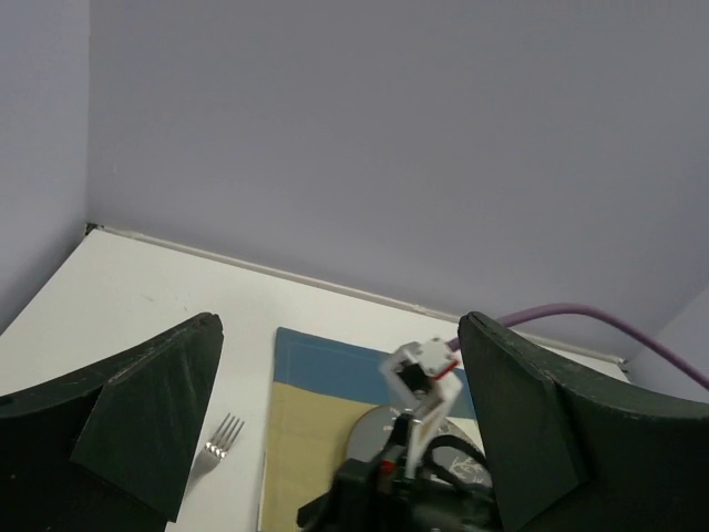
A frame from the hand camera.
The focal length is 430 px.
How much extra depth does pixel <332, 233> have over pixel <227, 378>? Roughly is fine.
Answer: 21 centimeters
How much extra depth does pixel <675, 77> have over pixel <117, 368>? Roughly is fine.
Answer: 55 centimeters
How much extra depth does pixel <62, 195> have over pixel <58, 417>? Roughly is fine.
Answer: 55 centimeters
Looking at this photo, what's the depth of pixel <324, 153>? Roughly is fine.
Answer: 69 centimeters
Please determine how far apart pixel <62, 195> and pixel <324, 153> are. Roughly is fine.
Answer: 39 centimeters
